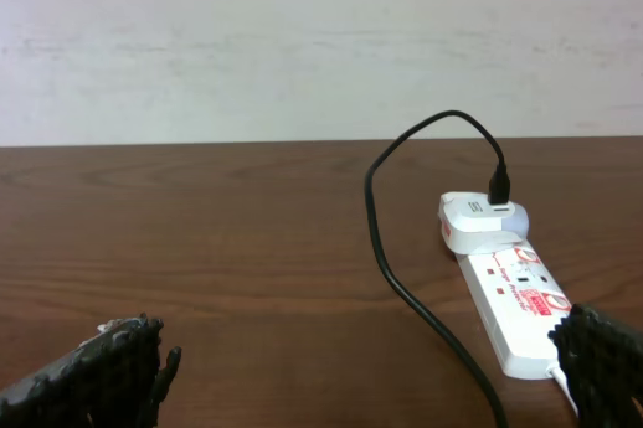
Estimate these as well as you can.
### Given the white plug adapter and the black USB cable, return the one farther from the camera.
The black USB cable

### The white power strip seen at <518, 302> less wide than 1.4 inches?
No

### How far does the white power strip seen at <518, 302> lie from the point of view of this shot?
Approximately 11 inches

